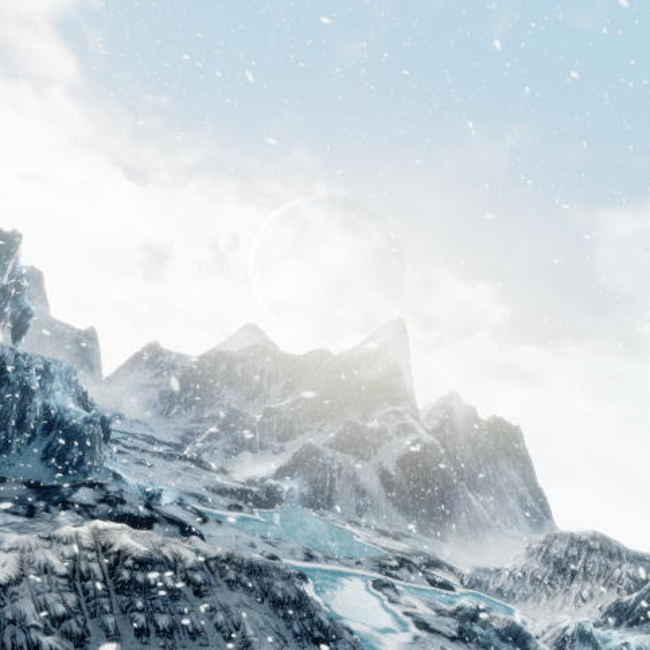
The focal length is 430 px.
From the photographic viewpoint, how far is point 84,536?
9607 mm

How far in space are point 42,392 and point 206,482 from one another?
16.8 meters

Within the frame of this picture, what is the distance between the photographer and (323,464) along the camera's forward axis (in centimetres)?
4745

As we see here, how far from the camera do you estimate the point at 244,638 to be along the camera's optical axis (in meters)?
9.87

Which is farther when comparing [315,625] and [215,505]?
[215,505]

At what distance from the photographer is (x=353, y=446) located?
54.8 meters

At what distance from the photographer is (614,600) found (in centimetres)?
2519

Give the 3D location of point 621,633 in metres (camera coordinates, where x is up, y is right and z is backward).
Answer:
(-13.15, 12.66, -20.56)

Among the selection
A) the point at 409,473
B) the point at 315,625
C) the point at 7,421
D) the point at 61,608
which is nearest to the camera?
the point at 61,608

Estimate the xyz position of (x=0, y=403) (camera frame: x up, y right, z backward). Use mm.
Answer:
(-3315, -13927, -18144)

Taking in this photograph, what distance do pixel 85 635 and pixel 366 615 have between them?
12.1m

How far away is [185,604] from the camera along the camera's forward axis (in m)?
9.81

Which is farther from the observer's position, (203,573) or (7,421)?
(7,421)

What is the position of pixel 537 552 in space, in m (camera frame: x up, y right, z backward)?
(-14.32, 13.41, -29.62)

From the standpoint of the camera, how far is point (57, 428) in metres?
20.2

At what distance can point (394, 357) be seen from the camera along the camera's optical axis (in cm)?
7968

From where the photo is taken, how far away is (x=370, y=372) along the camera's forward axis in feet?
251

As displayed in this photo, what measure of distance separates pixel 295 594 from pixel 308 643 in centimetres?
124

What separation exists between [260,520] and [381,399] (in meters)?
43.2

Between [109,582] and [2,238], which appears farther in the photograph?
[2,238]

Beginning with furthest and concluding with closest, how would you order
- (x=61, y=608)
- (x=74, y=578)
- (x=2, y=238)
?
(x=2, y=238) → (x=74, y=578) → (x=61, y=608)

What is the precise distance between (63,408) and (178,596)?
49.9 ft

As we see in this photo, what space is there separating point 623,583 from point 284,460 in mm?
30497
